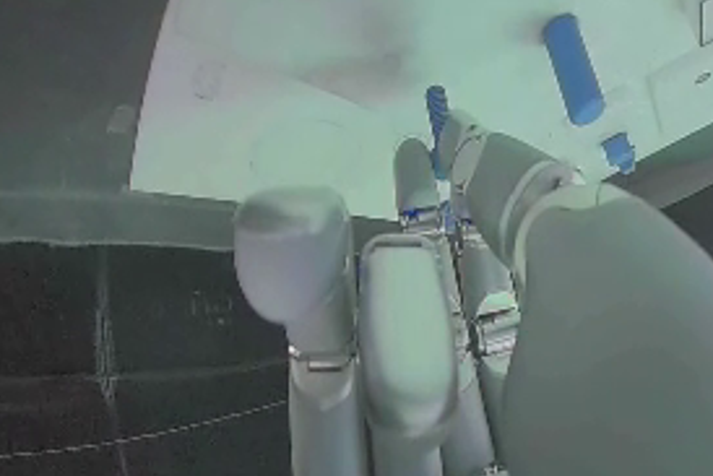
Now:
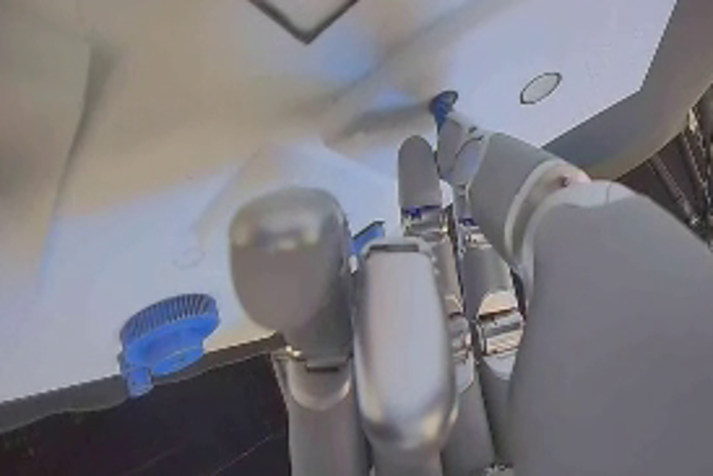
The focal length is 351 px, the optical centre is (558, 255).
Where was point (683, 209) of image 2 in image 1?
out of view
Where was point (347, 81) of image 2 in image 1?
[671, 62]
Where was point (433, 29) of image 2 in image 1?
[712, 46]
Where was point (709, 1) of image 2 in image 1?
out of view
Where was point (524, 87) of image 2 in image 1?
out of view
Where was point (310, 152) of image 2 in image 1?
[637, 92]
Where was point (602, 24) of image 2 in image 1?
out of view
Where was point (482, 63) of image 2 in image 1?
out of view
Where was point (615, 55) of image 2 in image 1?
out of view
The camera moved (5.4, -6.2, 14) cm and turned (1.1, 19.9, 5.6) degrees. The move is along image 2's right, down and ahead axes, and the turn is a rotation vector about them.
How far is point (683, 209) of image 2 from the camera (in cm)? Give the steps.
Match in image 1: out of view, so can't triangulate
Depth by eye ≈ 71.4 cm
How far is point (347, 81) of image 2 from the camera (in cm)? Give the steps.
Match in image 1: (671, 62)
Lens distortion: too large to triangulate
Depth by eye ≈ 9.4 cm
